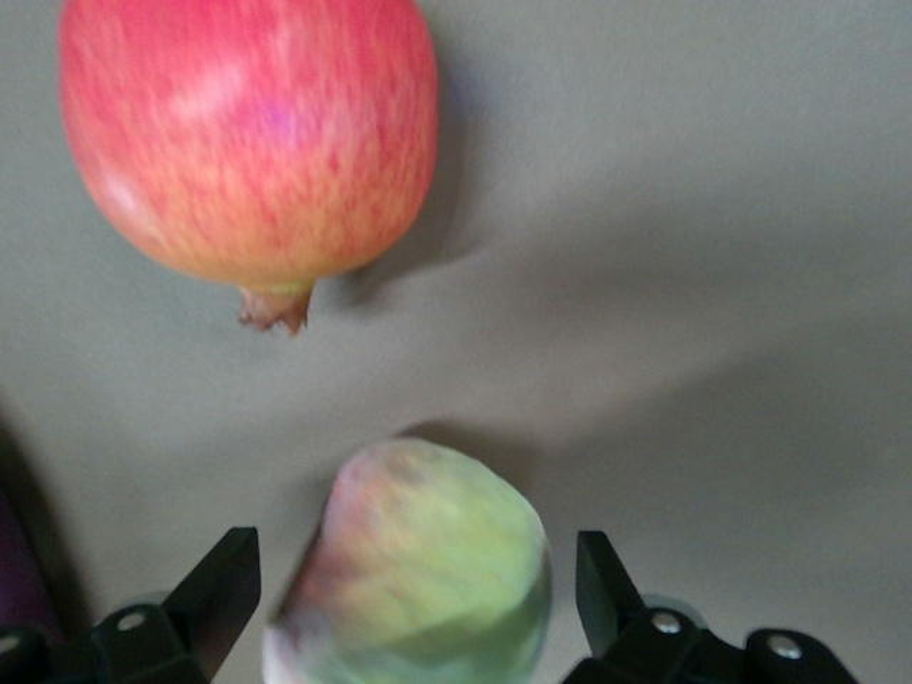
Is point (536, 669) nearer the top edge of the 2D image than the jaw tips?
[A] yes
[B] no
[B]
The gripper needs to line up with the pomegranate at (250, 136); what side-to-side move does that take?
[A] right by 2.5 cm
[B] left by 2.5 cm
[B]
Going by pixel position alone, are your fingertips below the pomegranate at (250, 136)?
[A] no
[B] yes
[B]
